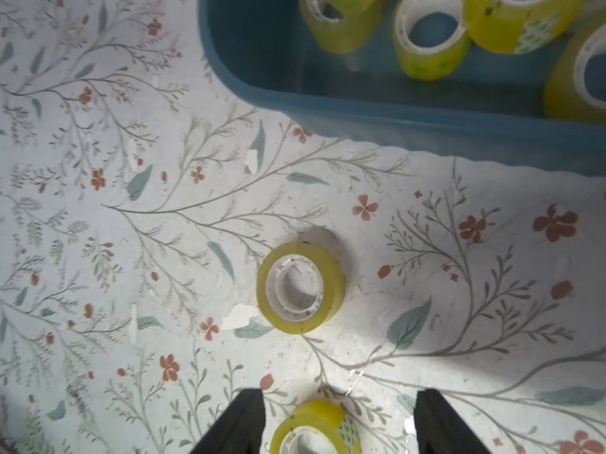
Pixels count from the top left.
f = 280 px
In the wrist camera view, aligning the jaws with the tape roll seen at <315, 453> takes a move of 0.01 m left and 0.09 m down.
In camera coordinates, the tape rolls seen at <300, 288> has a depth of 0.18 m.
In this image, the tape rolls seen at <300, 288> sits on the gripper's left.
From where the picture was taken, the tape roll seen at <315, 453> is about 0.17 m away.
